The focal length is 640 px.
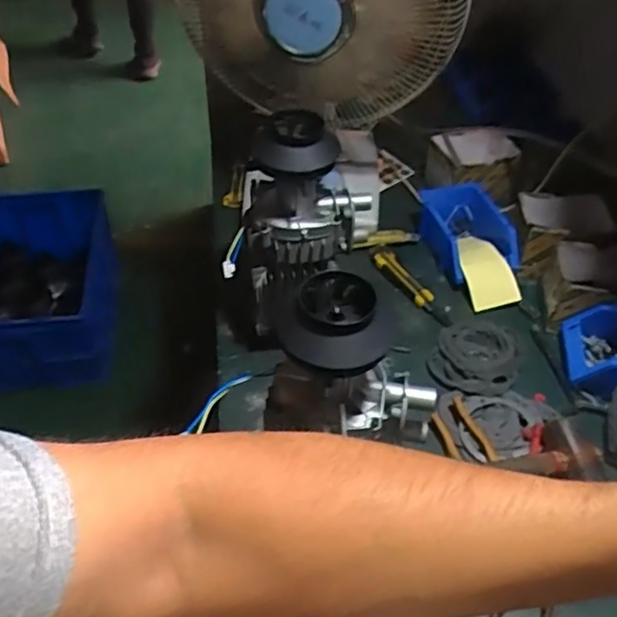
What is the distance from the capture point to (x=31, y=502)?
20.8 cm

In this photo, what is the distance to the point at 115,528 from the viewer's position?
23.1 cm

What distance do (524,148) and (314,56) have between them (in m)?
0.448

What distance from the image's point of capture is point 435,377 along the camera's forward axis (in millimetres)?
915

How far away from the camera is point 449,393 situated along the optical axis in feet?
2.914

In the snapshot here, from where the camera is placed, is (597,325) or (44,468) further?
(597,325)

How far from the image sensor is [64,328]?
155.2 cm

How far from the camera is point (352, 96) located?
102.0cm

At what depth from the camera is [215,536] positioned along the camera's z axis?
0.833 ft

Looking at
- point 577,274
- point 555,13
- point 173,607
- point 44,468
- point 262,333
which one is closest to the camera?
point 44,468

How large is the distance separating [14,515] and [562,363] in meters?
0.894

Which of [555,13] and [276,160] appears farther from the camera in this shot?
[555,13]

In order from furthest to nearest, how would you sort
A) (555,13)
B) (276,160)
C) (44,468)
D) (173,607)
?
(555,13), (276,160), (173,607), (44,468)

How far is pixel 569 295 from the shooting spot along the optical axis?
3.101ft

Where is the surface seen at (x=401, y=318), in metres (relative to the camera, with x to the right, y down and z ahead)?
(0.150, 0.016, 1.033)

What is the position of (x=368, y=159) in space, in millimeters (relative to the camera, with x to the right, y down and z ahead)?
(116, -287, 1233)

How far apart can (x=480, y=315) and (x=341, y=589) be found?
2.604ft

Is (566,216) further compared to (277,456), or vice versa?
(566,216)

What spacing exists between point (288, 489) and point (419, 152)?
1197mm

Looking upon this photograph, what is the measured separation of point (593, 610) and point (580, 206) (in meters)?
0.656

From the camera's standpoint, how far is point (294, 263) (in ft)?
2.708

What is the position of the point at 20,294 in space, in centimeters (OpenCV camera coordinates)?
(-85.6, -4.3, 190.6)
